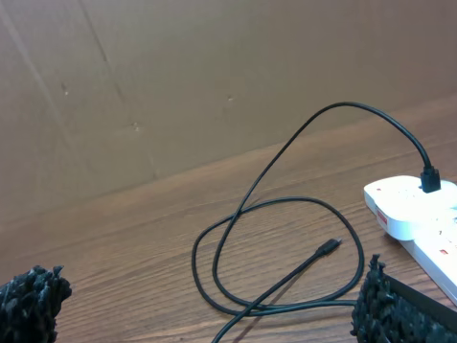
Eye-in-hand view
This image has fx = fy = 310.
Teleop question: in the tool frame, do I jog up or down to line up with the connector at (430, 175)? down
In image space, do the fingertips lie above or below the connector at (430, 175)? below
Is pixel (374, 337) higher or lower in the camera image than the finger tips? lower
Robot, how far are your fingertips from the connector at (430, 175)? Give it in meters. 0.269
